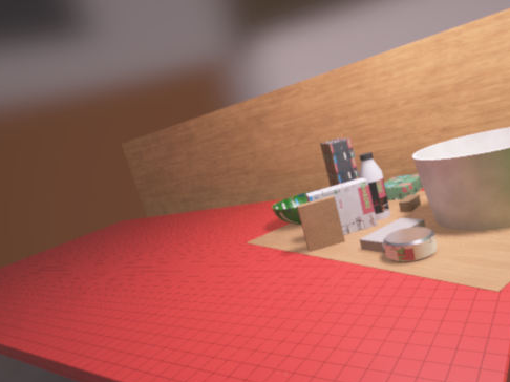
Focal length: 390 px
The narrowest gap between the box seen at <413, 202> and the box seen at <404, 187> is 63 mm.
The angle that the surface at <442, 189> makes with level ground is 81 degrees.
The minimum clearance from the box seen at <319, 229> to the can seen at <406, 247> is 136 mm.
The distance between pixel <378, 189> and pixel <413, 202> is 96 mm.
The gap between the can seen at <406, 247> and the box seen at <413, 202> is 215 mm.
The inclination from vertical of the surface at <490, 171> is 8 degrees.
